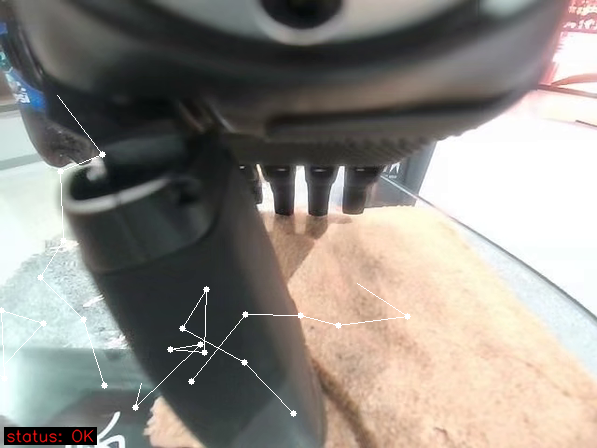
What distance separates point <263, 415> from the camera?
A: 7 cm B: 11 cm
A
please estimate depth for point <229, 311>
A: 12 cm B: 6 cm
B
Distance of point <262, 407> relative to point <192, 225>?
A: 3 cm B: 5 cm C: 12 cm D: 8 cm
B
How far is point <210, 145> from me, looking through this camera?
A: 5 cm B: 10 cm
A
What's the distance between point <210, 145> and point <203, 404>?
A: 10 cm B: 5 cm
B
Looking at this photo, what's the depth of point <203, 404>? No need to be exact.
6 cm.
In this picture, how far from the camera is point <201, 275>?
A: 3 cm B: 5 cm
B
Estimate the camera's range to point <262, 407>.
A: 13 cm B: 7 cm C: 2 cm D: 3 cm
B
